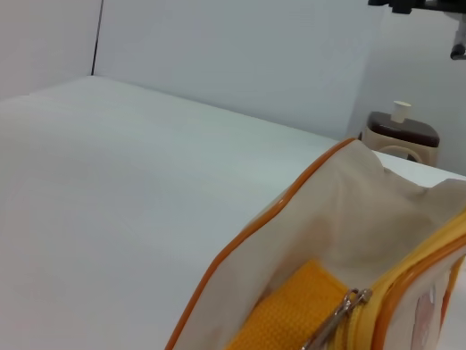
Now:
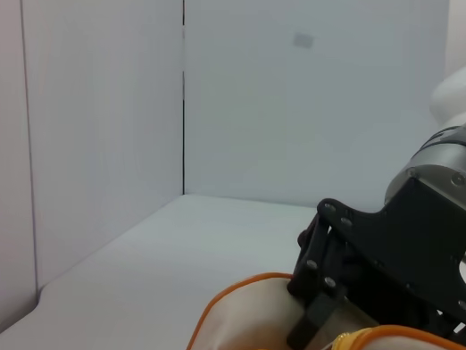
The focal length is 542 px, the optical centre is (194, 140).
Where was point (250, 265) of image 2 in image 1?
[146, 151]
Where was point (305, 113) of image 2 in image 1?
[239, 6]
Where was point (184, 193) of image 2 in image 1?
[93, 74]
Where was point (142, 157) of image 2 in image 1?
[45, 17]
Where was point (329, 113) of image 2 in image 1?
[264, 10]
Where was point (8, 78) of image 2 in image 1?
out of view
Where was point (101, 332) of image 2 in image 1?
out of view
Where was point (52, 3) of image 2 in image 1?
out of view
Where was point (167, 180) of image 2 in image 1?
[74, 54]
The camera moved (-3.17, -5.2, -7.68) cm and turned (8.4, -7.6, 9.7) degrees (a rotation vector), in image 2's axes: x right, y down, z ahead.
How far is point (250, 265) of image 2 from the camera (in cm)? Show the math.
Same point in image 1: (146, 151)
Lens distortion: small
With the camera's turn undone = (146, 151) rotated by (-8.4, 7.6, -9.7) degrees = (227, 233)
Shift in y = 233 − 265 = -32 px
Pixels from centre = 233 − 140 = 93 px
Depth = (focal length × move down − pixels from centre × move ahead) / shift = (542 × (-5.2) − 93 × (-7.68)) / (-32) = (-2818.4 − (-714.24)) / (-32) = -2104.16 / (-32) = 65.8 cm
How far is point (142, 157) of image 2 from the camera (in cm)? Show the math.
Same point in image 1: (45, 17)
Lens distortion: small
With the camera's turn undone = (45, 17) rotated by (-8.4, 7.6, -9.7) degrees = (111, 120)
Shift in y = 120 − 157 = -37 px
Pixels from centre = 120 − 140 = -20 px
Depth = (focal length × move down − pixels from centre × move ahead) / shift = (542 × (-5.2) − (-20) × (-7.68)) / (-37) = (-2818.4 − 153.6) / (-37) = -2972 / (-37) = 80.3 cm
